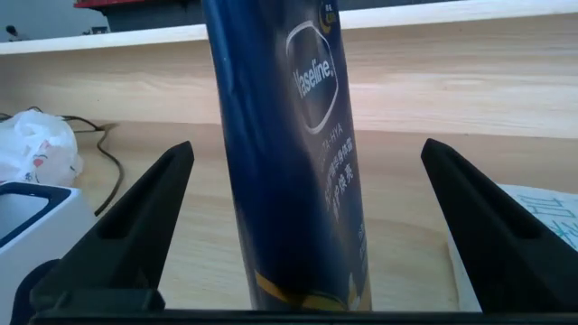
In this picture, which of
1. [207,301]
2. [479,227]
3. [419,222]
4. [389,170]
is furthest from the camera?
[389,170]

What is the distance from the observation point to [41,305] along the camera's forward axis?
5.8cm

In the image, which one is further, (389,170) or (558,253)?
(389,170)

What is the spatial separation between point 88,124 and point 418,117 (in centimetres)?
66.8

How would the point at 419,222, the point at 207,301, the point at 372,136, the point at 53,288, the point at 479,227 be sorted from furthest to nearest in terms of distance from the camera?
the point at 372,136
the point at 419,222
the point at 207,301
the point at 479,227
the point at 53,288

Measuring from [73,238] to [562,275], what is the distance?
0.285 meters

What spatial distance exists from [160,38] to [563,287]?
0.473 metres

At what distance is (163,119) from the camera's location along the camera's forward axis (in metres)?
0.613

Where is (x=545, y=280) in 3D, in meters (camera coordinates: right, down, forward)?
(0.057, 0.025, 0.065)

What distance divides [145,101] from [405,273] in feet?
1.911

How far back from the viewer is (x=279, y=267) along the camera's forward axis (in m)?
0.079

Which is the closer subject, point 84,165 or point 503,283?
point 503,283

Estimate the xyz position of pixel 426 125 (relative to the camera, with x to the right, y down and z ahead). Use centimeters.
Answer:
(21.4, -6.2, 44.9)

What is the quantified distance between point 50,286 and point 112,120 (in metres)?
0.699

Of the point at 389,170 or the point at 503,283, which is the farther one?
the point at 389,170

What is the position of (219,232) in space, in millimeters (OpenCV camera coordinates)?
(-64, 64, 284)

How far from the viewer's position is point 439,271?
8.73 inches

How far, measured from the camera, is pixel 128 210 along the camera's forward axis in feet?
0.273

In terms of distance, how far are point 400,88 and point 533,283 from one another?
1.354 feet

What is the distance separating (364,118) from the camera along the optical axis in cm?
47.6

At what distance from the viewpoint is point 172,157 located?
106 mm

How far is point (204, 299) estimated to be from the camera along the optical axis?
21.8cm

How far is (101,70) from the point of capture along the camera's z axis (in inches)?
23.88
